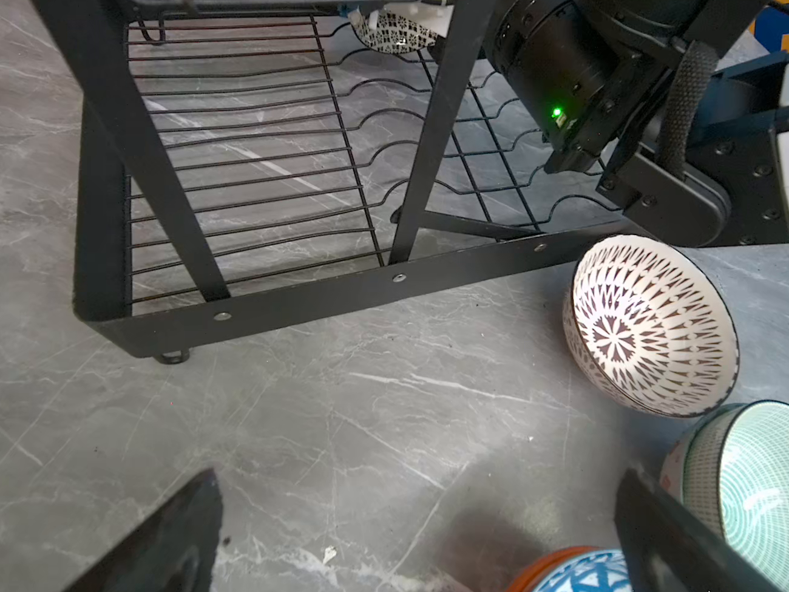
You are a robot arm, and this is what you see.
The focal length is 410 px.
In a 1x2 grid whose cells are indexed by increasing x, which cell contains the white lattice bowl near (650, 326), column 1 or column 0?
Answer: column 1
Which half of the picture would contain the part of the white lattice bowl near (650, 326), right or left, after a flip that keeps the top and bottom edges where they are?
Answer: left
